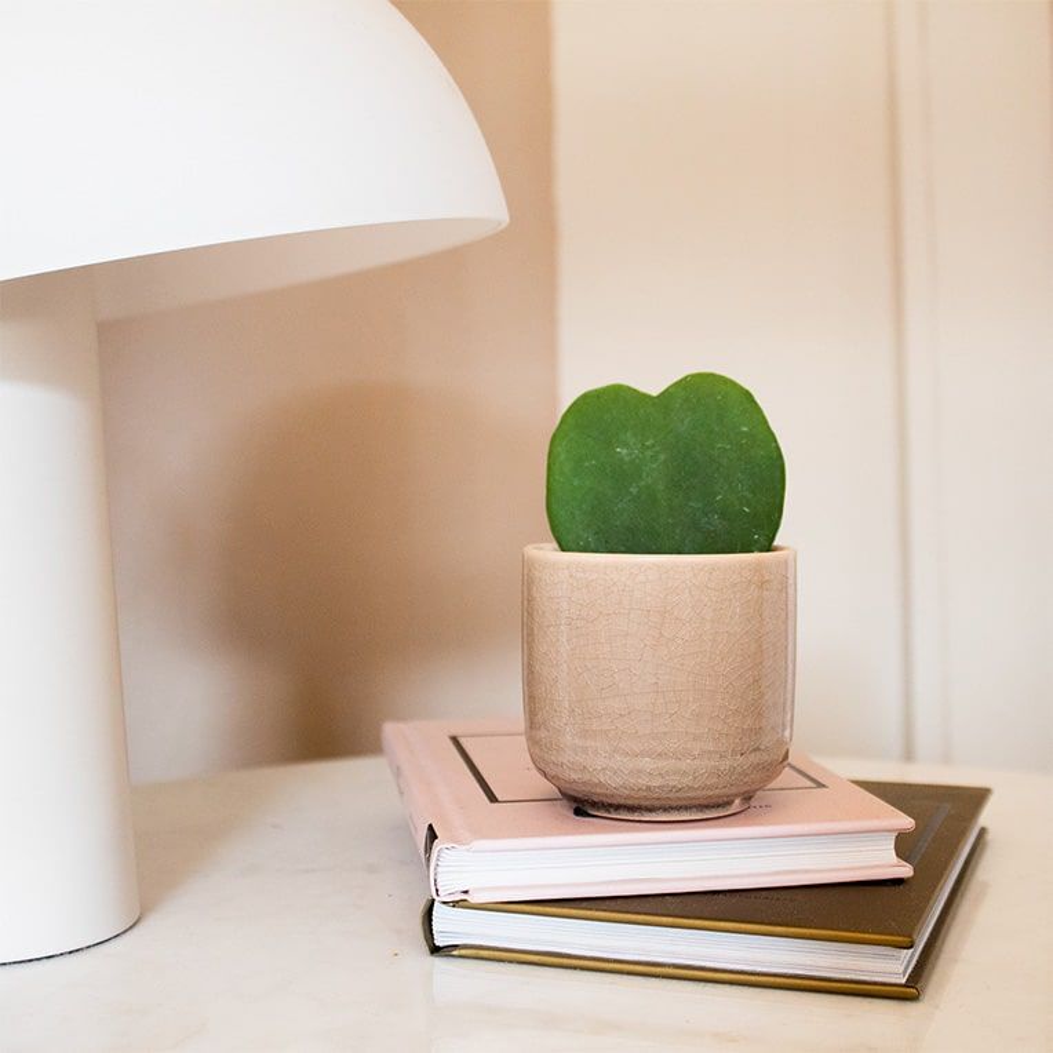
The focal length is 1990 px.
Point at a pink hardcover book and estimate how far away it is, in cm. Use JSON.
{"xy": [615, 857], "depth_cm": 57.2}
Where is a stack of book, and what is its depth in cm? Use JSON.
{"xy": [685, 878], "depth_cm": 57.4}
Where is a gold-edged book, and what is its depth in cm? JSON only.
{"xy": [755, 918], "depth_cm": 55.2}
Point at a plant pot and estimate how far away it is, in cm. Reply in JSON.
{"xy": [658, 677], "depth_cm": 58.2}
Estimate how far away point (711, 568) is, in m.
0.580
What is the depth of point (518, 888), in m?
0.568
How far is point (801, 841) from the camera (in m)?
0.582
